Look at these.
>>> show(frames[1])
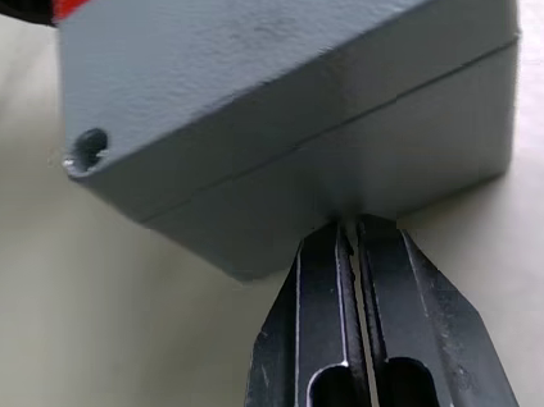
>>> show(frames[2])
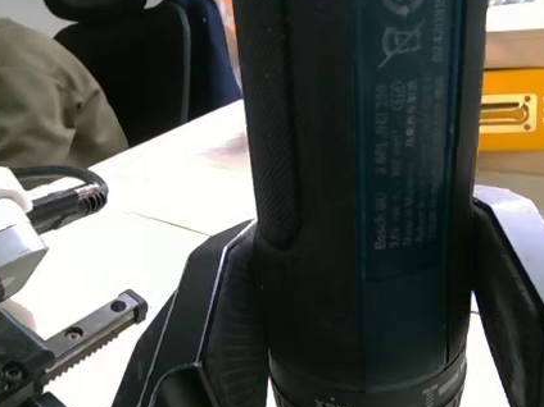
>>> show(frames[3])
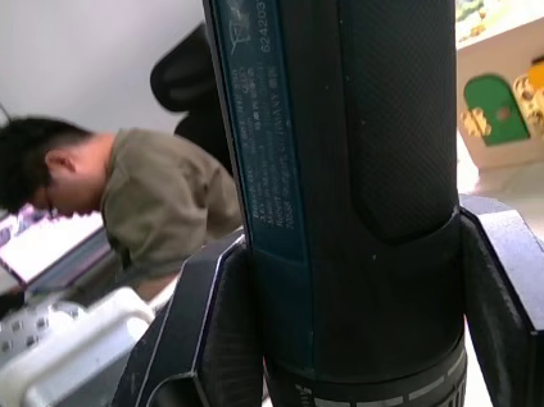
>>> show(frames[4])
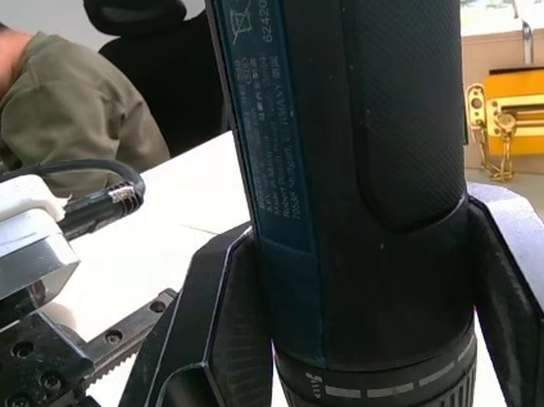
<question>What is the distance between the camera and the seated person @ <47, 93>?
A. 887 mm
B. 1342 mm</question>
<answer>A</answer>
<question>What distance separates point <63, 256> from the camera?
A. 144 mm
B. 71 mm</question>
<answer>A</answer>
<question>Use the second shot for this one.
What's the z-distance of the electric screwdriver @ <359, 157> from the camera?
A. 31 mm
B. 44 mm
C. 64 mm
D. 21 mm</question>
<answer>C</answer>
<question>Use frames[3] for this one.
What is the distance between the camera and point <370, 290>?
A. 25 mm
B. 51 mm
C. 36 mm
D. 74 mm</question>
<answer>D</answer>
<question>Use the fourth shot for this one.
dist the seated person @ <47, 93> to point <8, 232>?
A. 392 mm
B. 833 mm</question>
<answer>B</answer>
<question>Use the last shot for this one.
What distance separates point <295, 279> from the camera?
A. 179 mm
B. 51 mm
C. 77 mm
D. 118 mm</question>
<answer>C</answer>
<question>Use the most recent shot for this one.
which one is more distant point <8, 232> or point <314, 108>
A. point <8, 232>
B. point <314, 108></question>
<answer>A</answer>
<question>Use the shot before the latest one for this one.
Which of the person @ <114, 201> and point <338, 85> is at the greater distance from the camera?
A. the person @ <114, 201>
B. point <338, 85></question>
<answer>A</answer>
